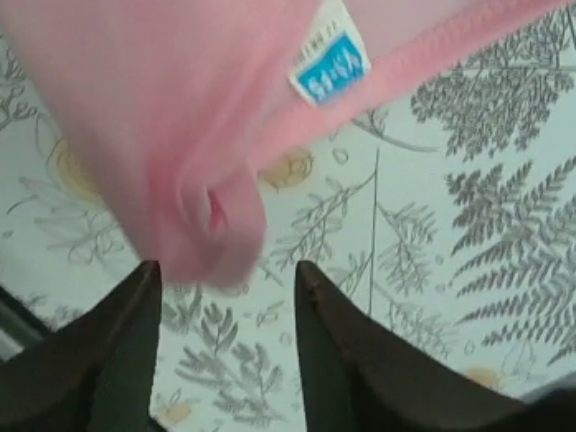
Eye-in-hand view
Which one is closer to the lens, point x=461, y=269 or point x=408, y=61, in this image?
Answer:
point x=408, y=61
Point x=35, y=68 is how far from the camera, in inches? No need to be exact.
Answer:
about 7 in
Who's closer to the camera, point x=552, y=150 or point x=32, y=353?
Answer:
point x=32, y=353
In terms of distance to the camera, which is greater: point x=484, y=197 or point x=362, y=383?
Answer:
point x=484, y=197
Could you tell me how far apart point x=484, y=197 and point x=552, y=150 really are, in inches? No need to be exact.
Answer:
about 1 in
